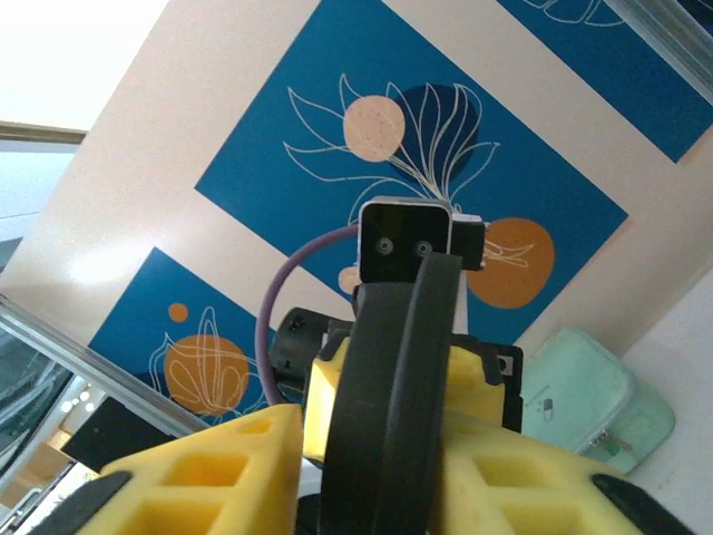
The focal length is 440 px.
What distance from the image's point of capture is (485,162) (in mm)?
719

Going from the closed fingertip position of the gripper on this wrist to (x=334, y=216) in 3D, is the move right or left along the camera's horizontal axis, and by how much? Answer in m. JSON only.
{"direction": "left", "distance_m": 0.034}

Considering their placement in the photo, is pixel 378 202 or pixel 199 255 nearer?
pixel 378 202

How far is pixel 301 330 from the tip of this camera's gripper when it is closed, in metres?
0.198

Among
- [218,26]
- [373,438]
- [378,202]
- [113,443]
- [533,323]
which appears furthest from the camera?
[113,443]

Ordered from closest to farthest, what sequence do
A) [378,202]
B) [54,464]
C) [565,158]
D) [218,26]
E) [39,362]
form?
1. [378,202]
2. [218,26]
3. [565,158]
4. [54,464]
5. [39,362]

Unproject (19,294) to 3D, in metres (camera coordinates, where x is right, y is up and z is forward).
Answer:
(-0.589, -0.048, 0.762)

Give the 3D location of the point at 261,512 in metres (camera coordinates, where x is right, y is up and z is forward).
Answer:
(-0.013, -0.033, 0.058)

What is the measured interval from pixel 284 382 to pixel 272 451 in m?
0.232

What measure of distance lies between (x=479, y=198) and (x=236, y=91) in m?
0.430

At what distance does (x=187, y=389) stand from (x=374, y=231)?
72.4 centimetres

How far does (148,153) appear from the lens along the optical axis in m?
0.709

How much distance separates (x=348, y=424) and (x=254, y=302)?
2.370ft

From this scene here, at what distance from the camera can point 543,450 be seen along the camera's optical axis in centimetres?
7.1

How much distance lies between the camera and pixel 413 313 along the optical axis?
7.5cm

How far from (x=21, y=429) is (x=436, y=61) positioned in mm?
6057

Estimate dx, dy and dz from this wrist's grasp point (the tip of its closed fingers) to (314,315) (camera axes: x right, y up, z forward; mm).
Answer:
(-29, 0, 208)

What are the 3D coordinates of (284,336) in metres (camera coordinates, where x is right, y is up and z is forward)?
(-0.046, -0.045, 0.287)

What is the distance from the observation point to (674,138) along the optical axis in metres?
0.714

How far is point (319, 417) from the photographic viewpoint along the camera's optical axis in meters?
0.142

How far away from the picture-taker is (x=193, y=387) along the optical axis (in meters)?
0.809

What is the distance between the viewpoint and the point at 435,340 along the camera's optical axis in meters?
0.072

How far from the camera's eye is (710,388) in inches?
22.81

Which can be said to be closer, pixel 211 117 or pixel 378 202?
pixel 378 202

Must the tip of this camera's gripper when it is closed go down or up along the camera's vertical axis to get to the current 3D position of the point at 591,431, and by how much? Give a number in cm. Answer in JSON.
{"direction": "down", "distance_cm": 18.8}

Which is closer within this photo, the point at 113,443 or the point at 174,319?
the point at 174,319

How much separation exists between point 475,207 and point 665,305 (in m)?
0.390
